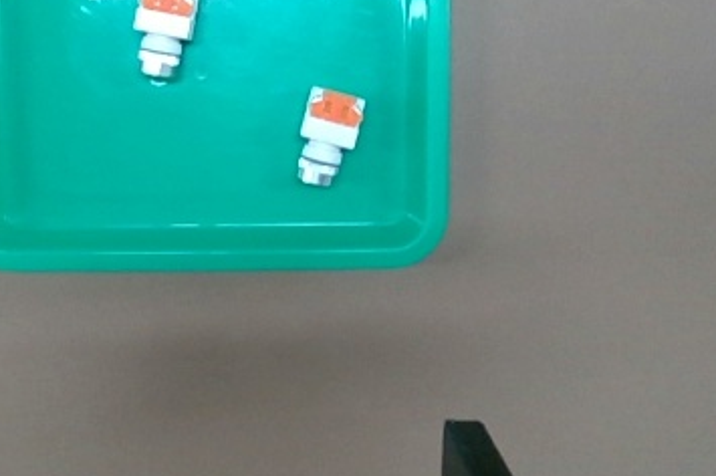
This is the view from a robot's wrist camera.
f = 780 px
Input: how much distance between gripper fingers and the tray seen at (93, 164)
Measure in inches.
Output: That's about 15.9 in.
